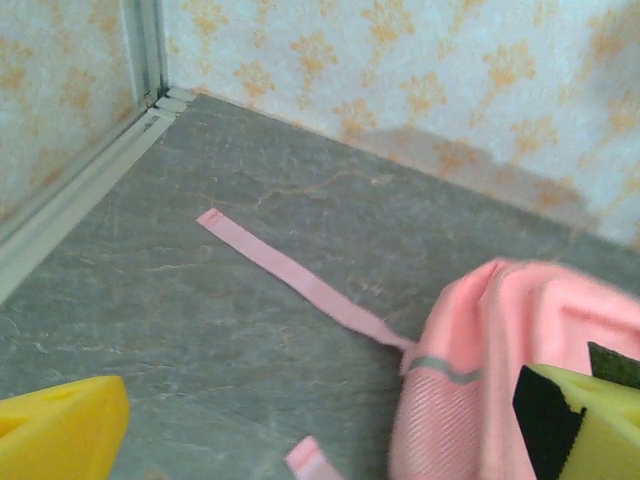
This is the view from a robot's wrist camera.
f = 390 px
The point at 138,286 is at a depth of 35.0 centimeters.
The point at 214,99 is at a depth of 53.9 centimeters.
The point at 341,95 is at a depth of 50.6 centimeters.
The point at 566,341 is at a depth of 27.4 centimeters.
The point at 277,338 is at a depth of 34.8 centimeters.
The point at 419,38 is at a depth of 43.3 centimeters.
